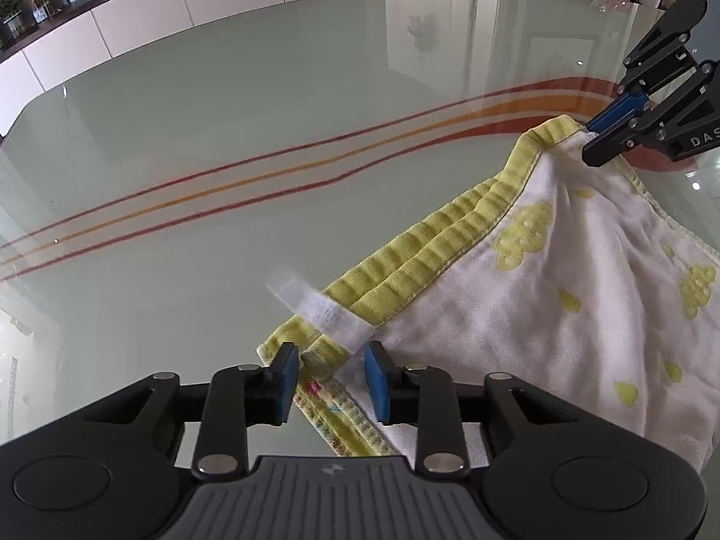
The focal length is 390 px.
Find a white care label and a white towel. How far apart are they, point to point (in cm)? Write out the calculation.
White care label: pixel (317, 311), depth ≈ 17.9 cm
White towel: pixel (560, 305), depth ≈ 16.3 cm
Gap in the image plane ≈ 11.6 cm
Depth gap = 17.9 - 16.3 = 1.6 cm
Straight-line distance = sqrt(gap in the image plane^2 + depth gap^2) = sqrt(11.6^2 + 1.6^2) = 11.7 cm
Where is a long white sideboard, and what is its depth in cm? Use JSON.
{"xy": [148, 19], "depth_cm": 123.6}
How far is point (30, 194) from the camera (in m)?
0.30
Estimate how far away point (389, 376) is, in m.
0.11
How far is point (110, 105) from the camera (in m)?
0.36
